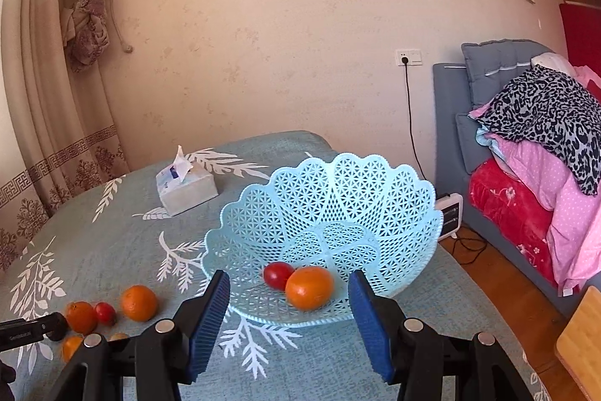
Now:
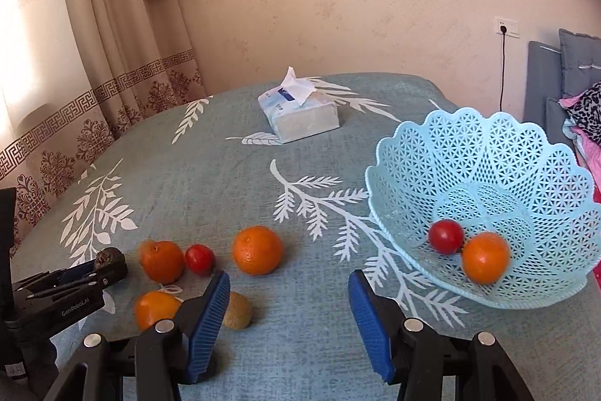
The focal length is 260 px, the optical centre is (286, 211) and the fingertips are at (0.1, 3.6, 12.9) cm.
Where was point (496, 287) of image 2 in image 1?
[323, 311]
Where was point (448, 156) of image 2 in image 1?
[296, 205]
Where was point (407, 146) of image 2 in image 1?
[253, 205]
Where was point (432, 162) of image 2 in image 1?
[279, 214]
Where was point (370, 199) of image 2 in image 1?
[203, 256]
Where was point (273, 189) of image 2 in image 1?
[159, 256]
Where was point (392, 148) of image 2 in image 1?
[237, 210]
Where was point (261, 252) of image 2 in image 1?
[138, 303]
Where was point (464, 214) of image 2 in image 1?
[305, 254]
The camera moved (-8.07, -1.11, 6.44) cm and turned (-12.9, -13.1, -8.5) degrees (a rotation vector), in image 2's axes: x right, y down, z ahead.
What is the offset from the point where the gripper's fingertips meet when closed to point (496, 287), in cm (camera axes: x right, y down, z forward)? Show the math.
Same point in image 1: (323, 311)
Lens distortion: too large to triangulate
Depth by eye ~ 13.0 cm
Right of the camera ~ 14.6 cm
Down from the camera ~ 5.2 cm
From the fingertips = (right, down, depth) - fingertips = (14.6, 5.2, 13.0) - (0.1, 3.6, 12.9) = (14.5, 1.6, 0.1) cm
Between the fingers? no
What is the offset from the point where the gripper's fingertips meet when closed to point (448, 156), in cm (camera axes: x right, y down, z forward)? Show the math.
Same point in image 1: (296, 205)
Lens distortion: too large to triangulate
Depth by eye ~ 22.5 cm
Right of the camera ~ 16.7 cm
Down from the camera ~ -5.6 cm
From the fingertips = (right, down, depth) - fingertips = (16.7, -5.6, 22.5) - (0.1, 3.6, 12.9) = (16.6, -9.2, 9.6) cm
Between the fingers? no
